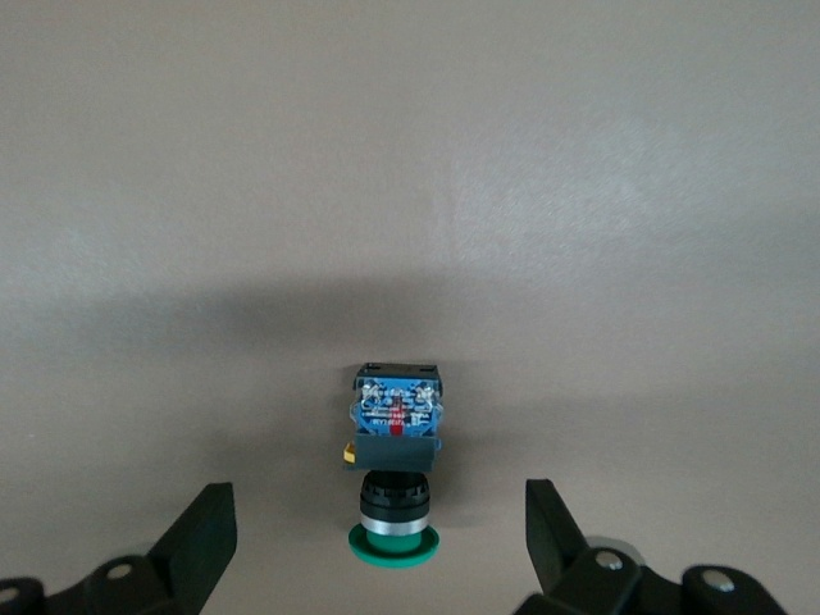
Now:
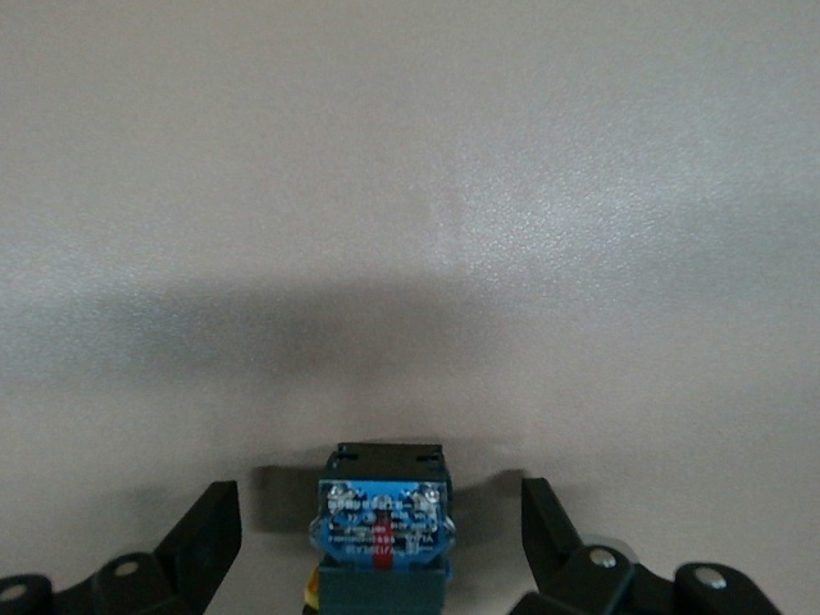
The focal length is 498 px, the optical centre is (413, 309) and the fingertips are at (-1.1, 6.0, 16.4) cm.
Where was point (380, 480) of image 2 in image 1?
[396, 378]
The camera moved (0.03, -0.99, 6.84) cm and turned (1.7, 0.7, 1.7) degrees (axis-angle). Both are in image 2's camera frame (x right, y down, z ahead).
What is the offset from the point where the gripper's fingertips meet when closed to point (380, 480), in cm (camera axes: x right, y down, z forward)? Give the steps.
In image 1: (396, 378)
Lens distortion: small
Corrected for the turn = (396, 378) rotated by (-1.7, -0.7, -1.7) degrees = (392, 394)
Disparity in y = 394 - 480 = -86 px
Pixels from centre = 394 - 309 = 85 px
Depth = (focal length * move down - pixels from centre * move ahead) / disparity = (498 * (-0.99) - 85 * 6.84) / (-86) = (-493.02 - 581.4) / (-86) = -1074.42 / (-86) = 12.5 cm
Right of the camera = (x - centre x) * depth / focal length = (380 - 413) * 12.5 / 498 = -0.8 cm
Down from the camera = (y - centre y) * depth / focal length = (480 - 309) * 12.5 / 498 = 4.3 cm
Offset = (right, down, depth) - fingertips = (-0.8, 4.3, 12.5) - (-1.1, 6.0, 16.4) = (0.3, -1.7, -3.9) cm
Between the fingers? no
